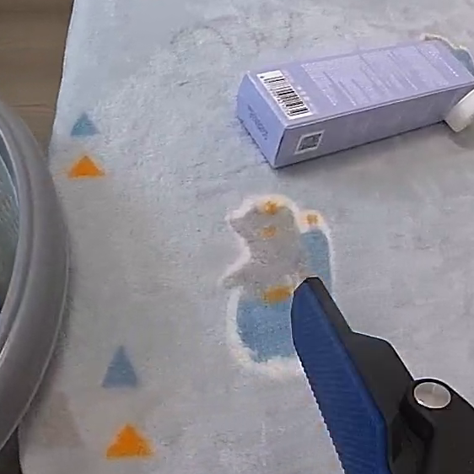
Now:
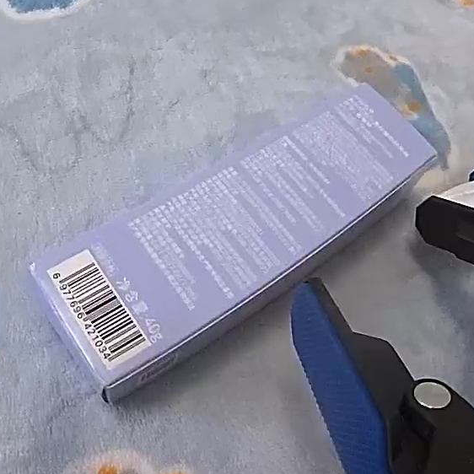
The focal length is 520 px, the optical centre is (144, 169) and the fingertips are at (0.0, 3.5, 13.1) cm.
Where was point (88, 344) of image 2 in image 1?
[279, 107]
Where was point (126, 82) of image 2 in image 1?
[287, 21]
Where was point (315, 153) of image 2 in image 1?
[403, 61]
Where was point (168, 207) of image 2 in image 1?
[322, 63]
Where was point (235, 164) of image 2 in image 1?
[358, 54]
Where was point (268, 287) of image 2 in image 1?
[375, 109]
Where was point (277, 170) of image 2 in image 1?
[381, 62]
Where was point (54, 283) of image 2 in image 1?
[260, 80]
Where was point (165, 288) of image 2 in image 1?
[321, 94]
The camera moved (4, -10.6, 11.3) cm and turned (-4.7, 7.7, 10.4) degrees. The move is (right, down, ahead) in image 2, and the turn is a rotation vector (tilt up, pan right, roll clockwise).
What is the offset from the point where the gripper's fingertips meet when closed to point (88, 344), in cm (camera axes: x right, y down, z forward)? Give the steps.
In image 1: (279, 107)
Lens distortion: small
With the camera's turn undone = (279, 107) rotated by (4.7, -7.7, -10.4) degrees = (191, 48)
Disparity in y = 48 − 344 = -296 px
Pixels from centre = 48 − 169 = -121 px
Depth = (focal length × move down − pixels from centre × move ahead) / disparity = (520 × (-10.6) − (-121) × 11.3) / (-296) = (-5512 − (-1367.3)) / (-296) = -4144.7 / (-296) = 14.0 cm
Right of the camera ≈ -1.6 cm
Down from the camera ≈ 4.9 cm
From the fingertips = (right, down, depth) − fingertips = (-1.6, 4.9, 14.0) − (0.0, 3.5, 13.1) = (-1.6, 1.4, 0.9) cm
Between the fingers? maybe
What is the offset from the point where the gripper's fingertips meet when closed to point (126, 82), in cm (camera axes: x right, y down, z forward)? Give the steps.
In image 1: (287, 21)
Lens distortion: too large to triangulate
Depth ≈ 23.5 cm
Right of the camera = (x − centre x) × depth / focal length = (126 − 144) × 23.5 / 520 = -0.8 cm
Down from the camera = (y − centre y) × depth / focal length = (82 − 169) × 23.5 / 520 = -3.9 cm
From the fingertips = (right, down, depth) − fingertips = (-0.8, -3.9, 23.5) − (0.0, 3.5, 13.1) = (-0.8, -7.4, 10.4) cm
Between the fingers? no
